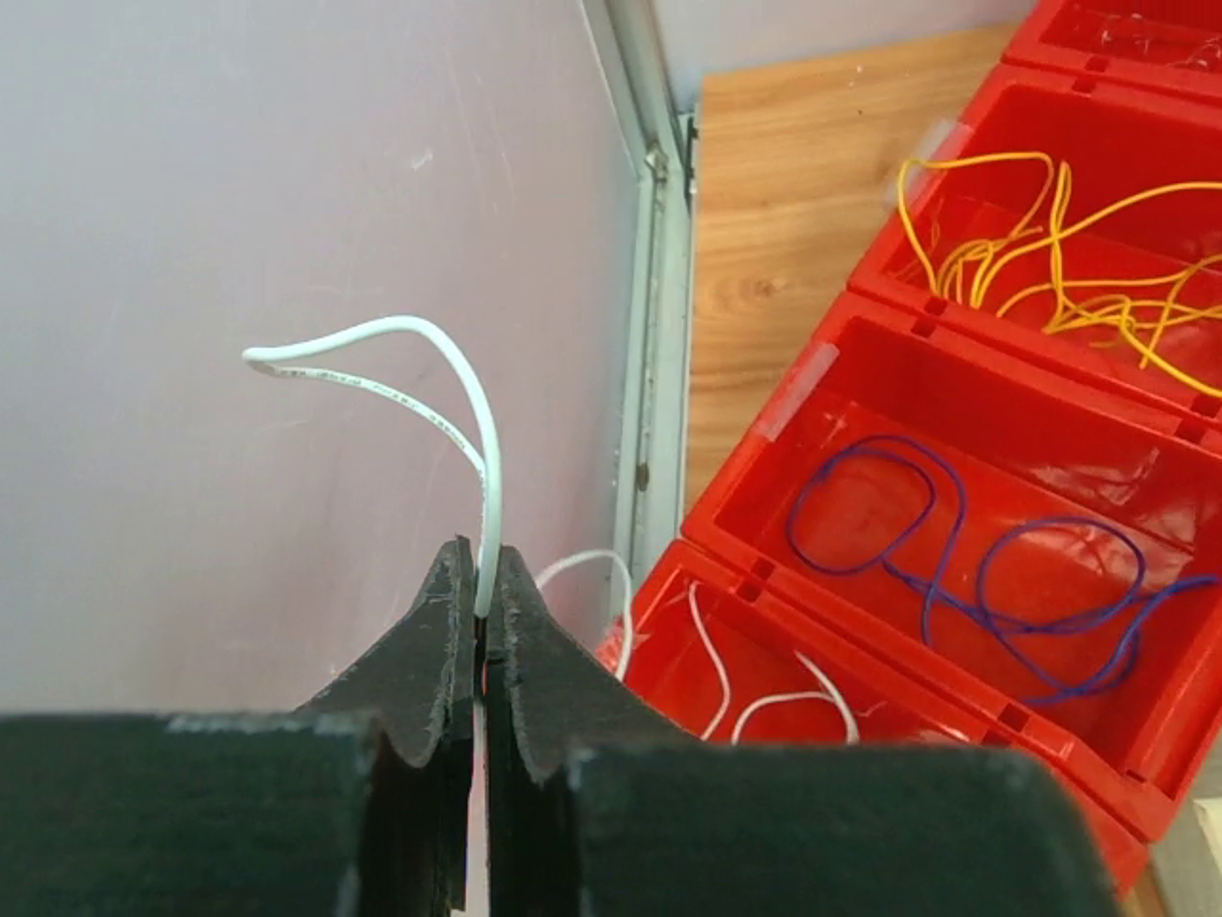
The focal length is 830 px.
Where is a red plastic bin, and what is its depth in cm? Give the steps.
Pixel: (1056, 447)
Opposite edges: (922, 681), (1109, 395)
Apparent size = √((1109 - 922)² + (681 - 395)²) = 342 px
True size ≈ 11.9 cm
Depth = focal length × true size / apparent size = 830 × 11.9 / 342 = 28.9 cm
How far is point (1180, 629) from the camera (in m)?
0.28
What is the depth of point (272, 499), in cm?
18.4
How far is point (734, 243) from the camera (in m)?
0.44
